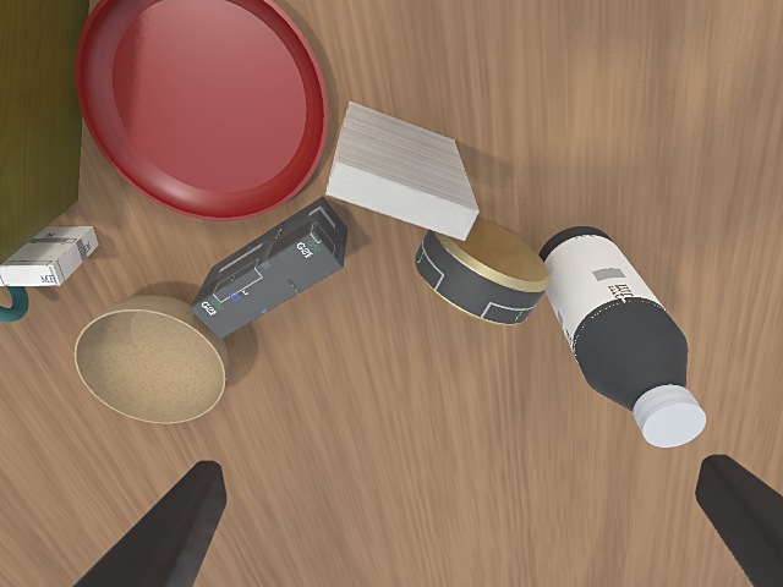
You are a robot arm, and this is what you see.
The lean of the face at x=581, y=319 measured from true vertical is 0°.
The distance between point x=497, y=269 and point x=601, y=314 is 6.3 centimeters.
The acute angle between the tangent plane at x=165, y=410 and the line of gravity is 8°.
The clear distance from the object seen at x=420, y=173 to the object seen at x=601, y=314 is 9.8 centimeters.
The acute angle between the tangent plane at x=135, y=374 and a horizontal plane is 53°.
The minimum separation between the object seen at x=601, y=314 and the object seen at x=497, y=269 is 0.7 centimeters.
